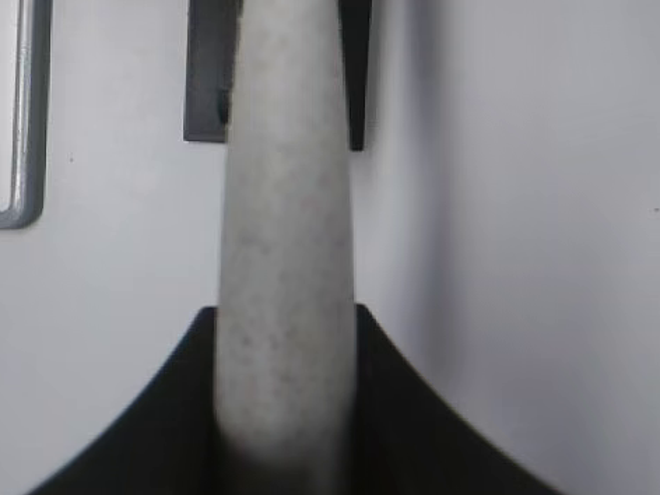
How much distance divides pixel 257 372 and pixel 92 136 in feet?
0.785

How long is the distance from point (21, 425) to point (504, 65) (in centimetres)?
26.5

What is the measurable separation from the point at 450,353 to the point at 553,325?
0.152 ft

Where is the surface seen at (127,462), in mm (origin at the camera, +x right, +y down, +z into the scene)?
(-22, 23, 73)

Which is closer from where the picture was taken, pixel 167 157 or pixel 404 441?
pixel 404 441

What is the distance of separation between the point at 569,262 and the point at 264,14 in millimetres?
250

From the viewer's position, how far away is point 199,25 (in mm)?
288

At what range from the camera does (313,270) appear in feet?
0.280

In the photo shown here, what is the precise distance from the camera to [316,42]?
0.088m

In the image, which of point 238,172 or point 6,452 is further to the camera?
point 6,452

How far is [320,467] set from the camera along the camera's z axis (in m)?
0.085

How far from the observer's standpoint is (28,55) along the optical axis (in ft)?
0.930

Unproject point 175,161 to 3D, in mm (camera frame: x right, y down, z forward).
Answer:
(-68, -38, 296)

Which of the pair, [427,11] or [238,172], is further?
[427,11]

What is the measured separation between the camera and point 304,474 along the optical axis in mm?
84

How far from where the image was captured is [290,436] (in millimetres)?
84

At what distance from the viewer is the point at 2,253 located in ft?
0.973

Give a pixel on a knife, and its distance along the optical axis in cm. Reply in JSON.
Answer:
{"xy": [281, 157], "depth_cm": 8.5}
